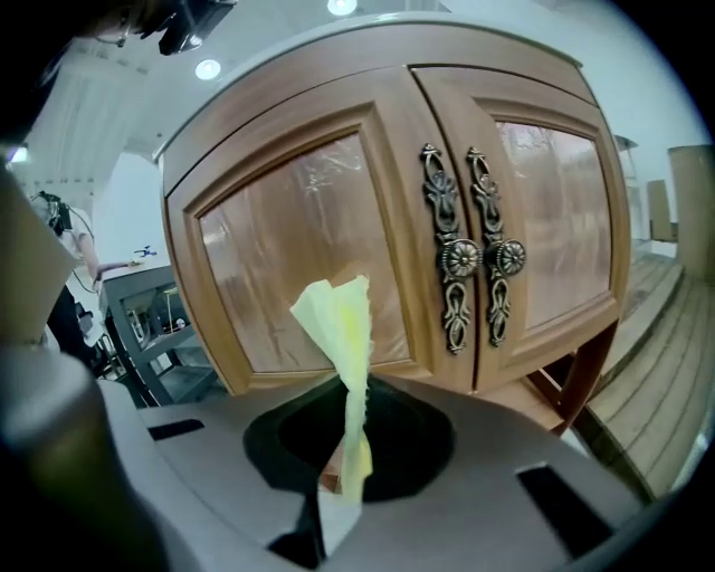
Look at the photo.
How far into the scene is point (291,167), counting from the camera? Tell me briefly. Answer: About 102mm.
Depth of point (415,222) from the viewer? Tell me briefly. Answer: 95mm.
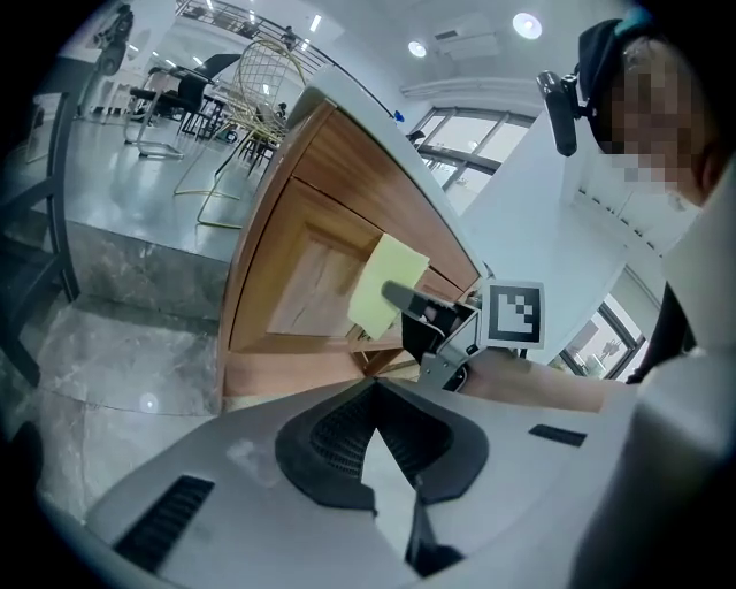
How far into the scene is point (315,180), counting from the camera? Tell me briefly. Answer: About 144mm.
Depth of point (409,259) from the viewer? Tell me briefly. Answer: 228mm.
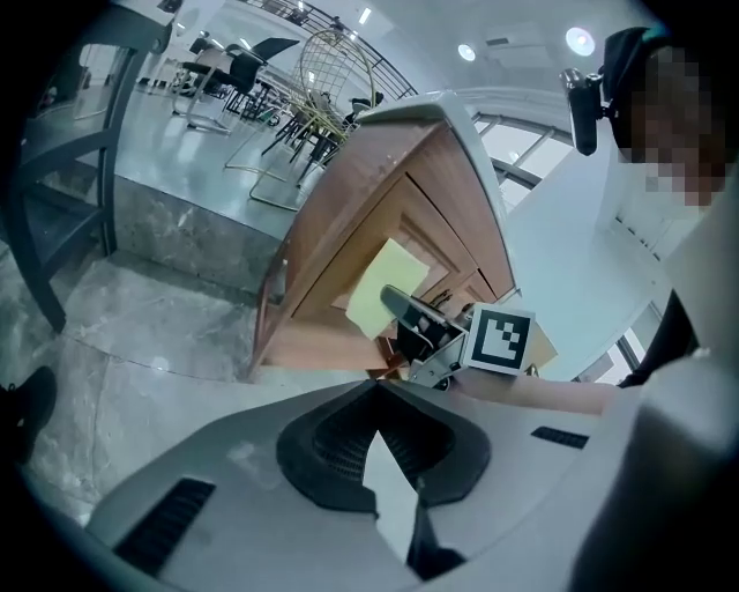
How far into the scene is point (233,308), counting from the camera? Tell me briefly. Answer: About 565mm.
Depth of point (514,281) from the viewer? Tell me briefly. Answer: 442mm.
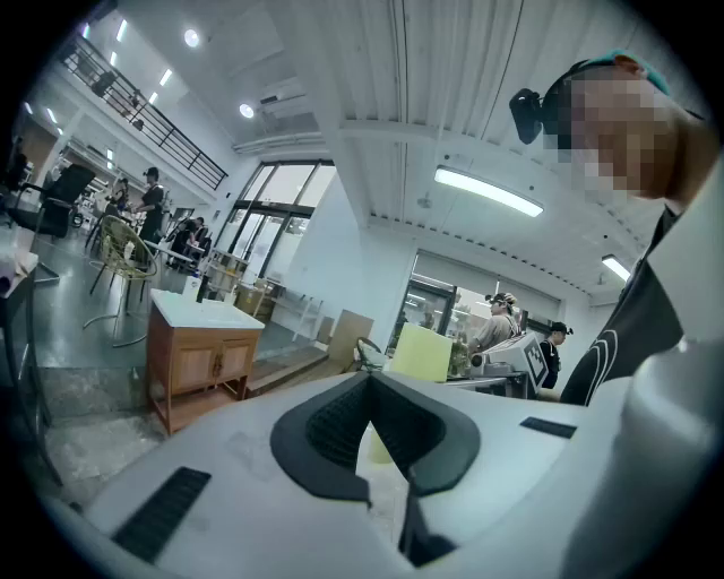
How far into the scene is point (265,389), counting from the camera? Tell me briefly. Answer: About 1226mm.
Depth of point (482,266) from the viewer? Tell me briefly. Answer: 2868mm.
